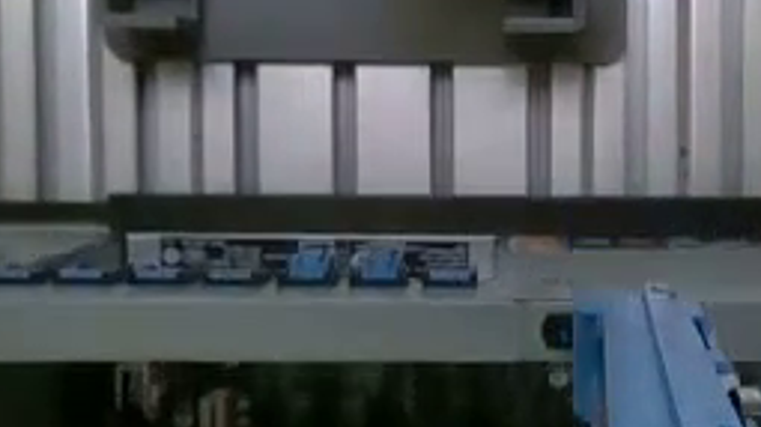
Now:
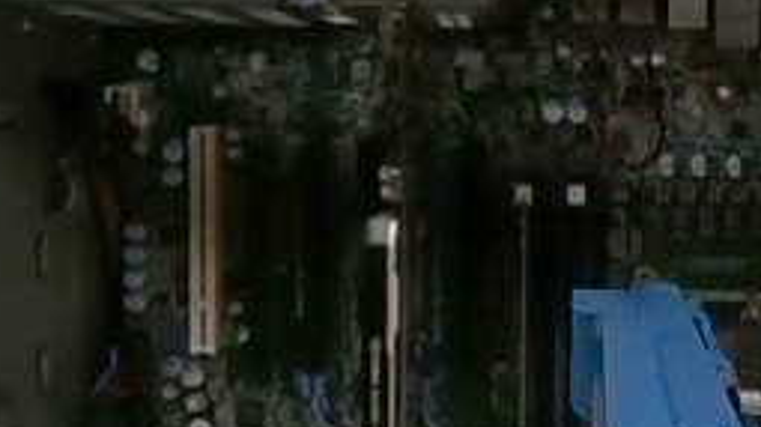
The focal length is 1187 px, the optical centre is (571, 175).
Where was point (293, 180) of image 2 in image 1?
out of view
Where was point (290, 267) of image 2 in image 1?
out of view
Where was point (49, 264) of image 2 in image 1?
out of view
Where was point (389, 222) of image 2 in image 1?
out of view
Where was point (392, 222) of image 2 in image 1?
out of view
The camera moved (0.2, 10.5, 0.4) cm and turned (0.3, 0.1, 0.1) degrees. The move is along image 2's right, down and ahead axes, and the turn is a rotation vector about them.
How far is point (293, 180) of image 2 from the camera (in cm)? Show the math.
Match in image 1: out of view, so can't triangulate
Depth by eye ≈ 46.1 cm
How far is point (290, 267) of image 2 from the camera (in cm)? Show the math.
Match in image 1: out of view, so can't triangulate
Depth by eye ≈ 46.2 cm
